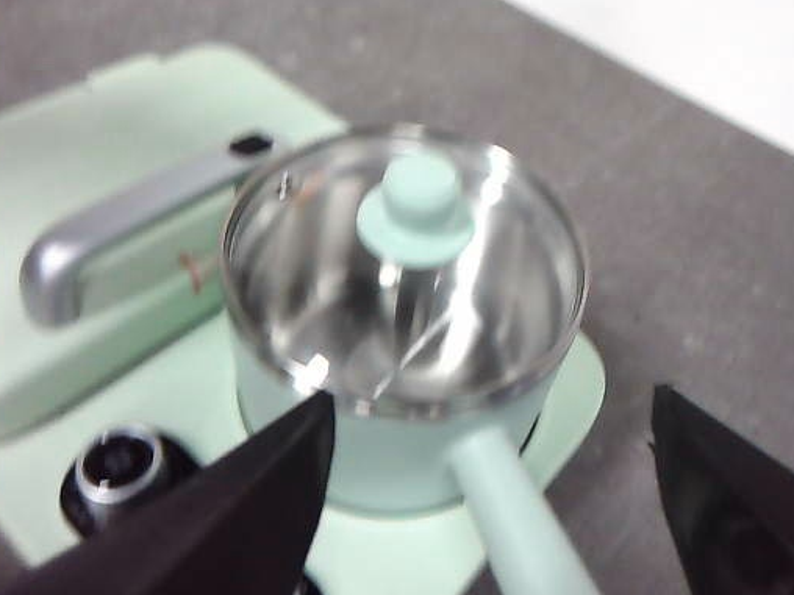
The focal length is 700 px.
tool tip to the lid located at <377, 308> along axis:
20.8 cm
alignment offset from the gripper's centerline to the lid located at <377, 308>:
5.7 cm to the left, 8.4 cm down
